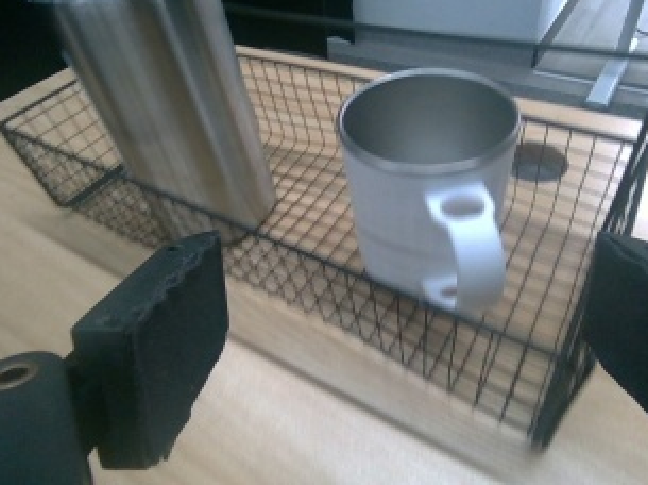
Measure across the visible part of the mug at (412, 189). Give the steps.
Actual size ≈ 7.5 cm
Endpoints: (349, 189), (508, 189)
Size in the image = 508 - 349 = 159 px
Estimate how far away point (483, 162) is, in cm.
19.0
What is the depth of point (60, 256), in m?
0.327
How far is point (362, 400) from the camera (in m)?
0.231
